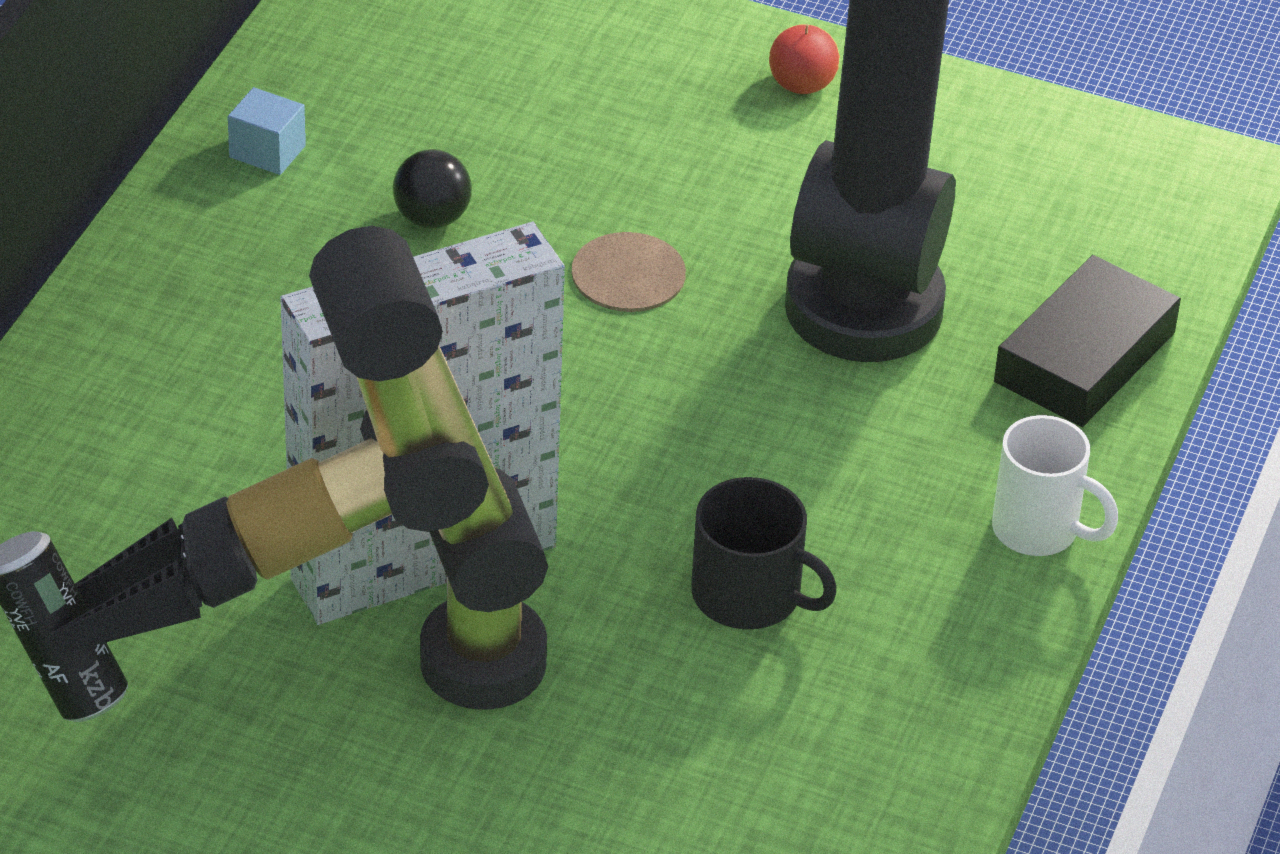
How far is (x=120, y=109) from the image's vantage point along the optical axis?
11.116 feet

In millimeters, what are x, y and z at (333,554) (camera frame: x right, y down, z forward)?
(-230, 96, 2995)

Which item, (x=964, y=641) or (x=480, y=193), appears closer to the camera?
(x=964, y=641)

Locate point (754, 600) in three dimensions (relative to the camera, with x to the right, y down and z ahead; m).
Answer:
(0.087, 0.132, 3.032)

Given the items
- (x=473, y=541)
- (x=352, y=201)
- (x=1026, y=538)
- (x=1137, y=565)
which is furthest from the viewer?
(x=1137, y=565)

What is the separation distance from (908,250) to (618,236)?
0.292 meters

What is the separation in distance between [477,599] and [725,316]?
19.50 inches

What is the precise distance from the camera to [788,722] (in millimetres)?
2987

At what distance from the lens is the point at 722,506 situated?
3.068 m

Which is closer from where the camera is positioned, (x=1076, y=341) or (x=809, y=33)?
(x=1076, y=341)

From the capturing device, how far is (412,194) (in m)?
3.329

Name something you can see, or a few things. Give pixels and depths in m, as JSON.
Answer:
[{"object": "ball", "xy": [432, 188], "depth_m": 3.325}, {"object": "box", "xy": [1087, 340], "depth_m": 3.241}]

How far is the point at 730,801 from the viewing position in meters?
2.930

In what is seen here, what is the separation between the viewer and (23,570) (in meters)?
2.795

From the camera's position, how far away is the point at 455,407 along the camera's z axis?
2791 mm

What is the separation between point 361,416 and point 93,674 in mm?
271

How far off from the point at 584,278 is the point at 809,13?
1.360 meters

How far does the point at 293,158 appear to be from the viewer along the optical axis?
3427 mm
